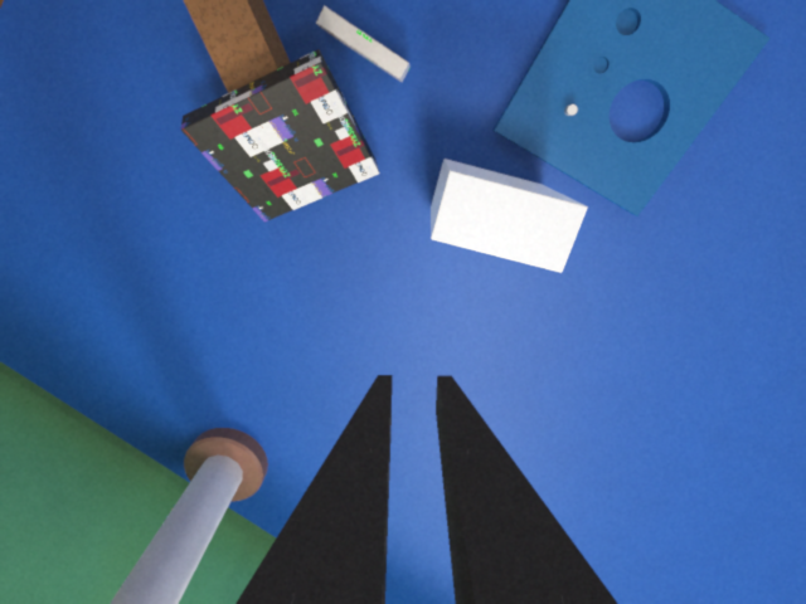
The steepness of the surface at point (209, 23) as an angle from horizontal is 0°.
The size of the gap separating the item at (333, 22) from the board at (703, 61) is 0.084m.
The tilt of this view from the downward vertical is 21°.
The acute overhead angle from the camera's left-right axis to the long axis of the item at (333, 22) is 31°.
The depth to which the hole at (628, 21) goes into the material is 0.006m.
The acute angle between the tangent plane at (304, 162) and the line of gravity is 54°.
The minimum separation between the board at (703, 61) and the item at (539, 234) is 0.017m.
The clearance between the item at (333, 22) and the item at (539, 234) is 0.070m.
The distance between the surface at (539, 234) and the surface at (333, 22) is 0.221m.
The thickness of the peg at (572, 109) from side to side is 0.008m.
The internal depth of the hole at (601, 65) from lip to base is 0.004m.
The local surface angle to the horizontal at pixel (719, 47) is 0°.
